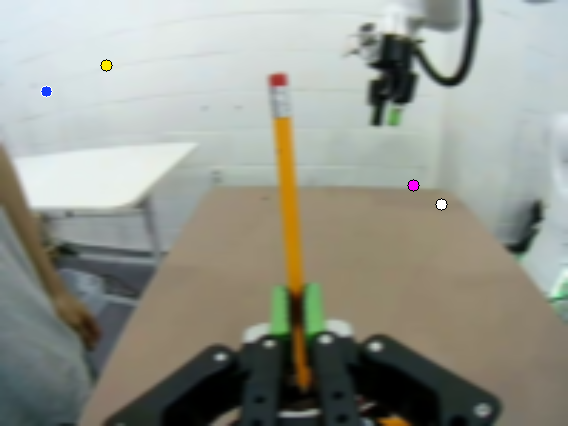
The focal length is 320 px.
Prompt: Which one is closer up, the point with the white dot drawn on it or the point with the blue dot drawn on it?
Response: the point with the white dot drawn on it

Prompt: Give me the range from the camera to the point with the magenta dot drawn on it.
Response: 1.671 metres

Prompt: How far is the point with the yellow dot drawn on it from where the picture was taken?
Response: 1.384 metres

